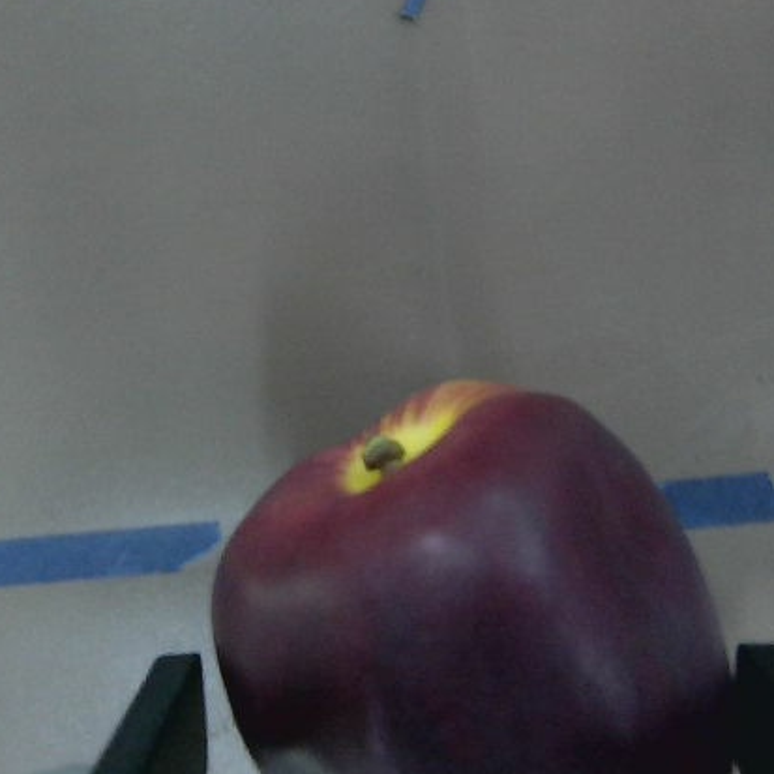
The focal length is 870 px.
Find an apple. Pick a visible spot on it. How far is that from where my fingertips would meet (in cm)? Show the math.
Where the fingertips would meet: pixel (464, 670), depth ≈ 16.0 cm
Apple: pixel (471, 598), depth ≈ 12.3 cm
Ahead = object depth − fingertip depth = 12.3 − 16.0 = -3.7 cm
Right of the fingertips ≈ -0.2 cm
Down from the fingertips ≈ -2.4 cm
Straight-line distance = √(ahead² + right² + down²) = √((-3.7)² + (-0.2)² + (-2.4)²) = 4.4 cm
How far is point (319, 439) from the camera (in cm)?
17.8
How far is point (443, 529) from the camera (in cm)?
12.6
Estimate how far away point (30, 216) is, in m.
0.18
